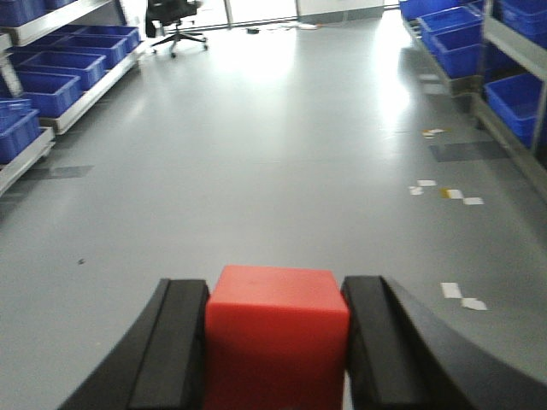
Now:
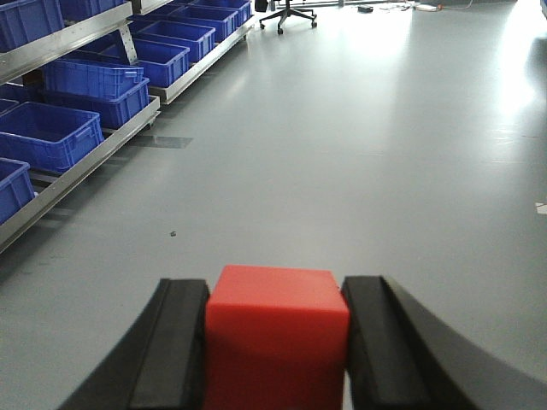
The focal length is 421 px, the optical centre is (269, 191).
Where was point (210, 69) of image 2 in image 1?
[105, 96]
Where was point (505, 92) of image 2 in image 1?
[382, 96]
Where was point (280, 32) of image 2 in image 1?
[173, 55]
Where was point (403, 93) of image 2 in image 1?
[296, 104]
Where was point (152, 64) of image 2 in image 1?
[39, 95]
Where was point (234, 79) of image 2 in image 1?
[131, 104]
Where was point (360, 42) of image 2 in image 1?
[251, 60]
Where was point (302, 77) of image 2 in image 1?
[201, 96]
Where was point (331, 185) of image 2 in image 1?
[239, 194]
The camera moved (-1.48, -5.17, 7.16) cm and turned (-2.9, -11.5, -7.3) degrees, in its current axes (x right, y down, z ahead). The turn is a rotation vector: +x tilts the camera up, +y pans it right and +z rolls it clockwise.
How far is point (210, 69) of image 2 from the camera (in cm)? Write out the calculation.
Same point in image 1: (105, 96)
Lens distortion: small
Without the rotation = (105, 96) rotated by (2.9, 11.5, 7.3) degrees = (209, 65)
Disparity in y = 65 − 69 = -4 px, too small to triangulate
Depth by eye ≈ 355.8 cm
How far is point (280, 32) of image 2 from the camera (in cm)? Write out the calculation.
Same point in image 1: (173, 55)
Lens distortion: small
Without the rotation = (173, 55) rotated by (2.9, 11.5, 7.3) degrees = (277, 28)
Disparity in y = 28 − 32 = -4 px, too small to triangulate
Depth by eye ≈ 417.2 cm
